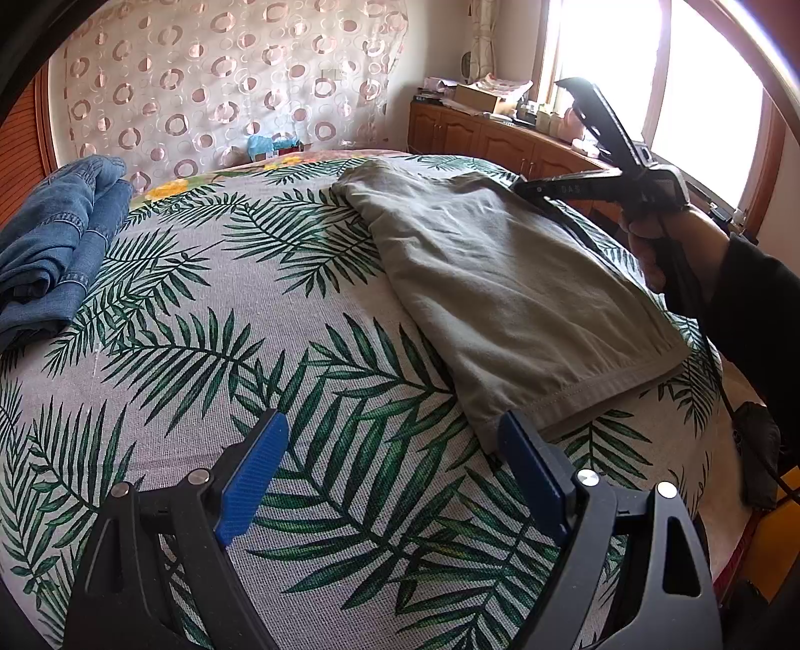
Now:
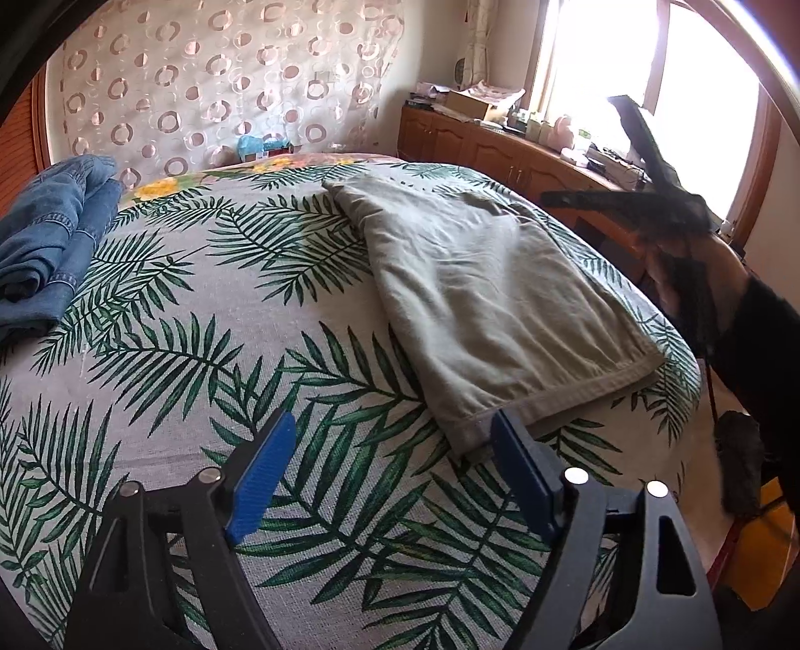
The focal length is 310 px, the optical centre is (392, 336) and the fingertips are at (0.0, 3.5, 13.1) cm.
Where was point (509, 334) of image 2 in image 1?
[536, 327]
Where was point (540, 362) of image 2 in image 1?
[571, 354]
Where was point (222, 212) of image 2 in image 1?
[237, 208]
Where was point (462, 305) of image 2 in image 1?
[486, 298]
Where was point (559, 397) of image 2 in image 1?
[593, 389]
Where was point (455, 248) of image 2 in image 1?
[473, 240]
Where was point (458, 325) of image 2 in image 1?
[484, 318]
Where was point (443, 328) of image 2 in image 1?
[468, 322]
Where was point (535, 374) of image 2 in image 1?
[567, 366]
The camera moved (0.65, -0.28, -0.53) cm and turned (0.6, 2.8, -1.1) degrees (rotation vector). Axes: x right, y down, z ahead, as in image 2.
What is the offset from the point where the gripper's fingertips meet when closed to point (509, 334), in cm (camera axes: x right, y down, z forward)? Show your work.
Match in image 1: (536, 327)
Lens distortion: too large to triangulate
Depth ≈ 16.6 cm
Right of the camera ≈ 6.6 cm
Down from the camera ≈ -0.1 cm
From the fingertips = (right, down, depth) - fingertips = (6.6, -0.1, 16.6) - (0.0, 3.5, 13.1) = (6.6, -3.6, 3.5) cm
Would the fingertips close on that exact spot? no
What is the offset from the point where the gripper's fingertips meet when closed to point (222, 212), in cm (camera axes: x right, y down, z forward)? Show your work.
Match in image 1: (237, 208)
Lens distortion: too large to triangulate
Depth ≈ 24.3 cm
Right of the camera ≈ -16.0 cm
Down from the camera ≈ -11.6 cm
From the fingertips = (right, down, depth) - fingertips = (-16.0, -11.6, 24.3) - (0.0, 3.5, 13.1) = (-16.0, -15.1, 11.2) cm
Would the fingertips close on that exact spot? no
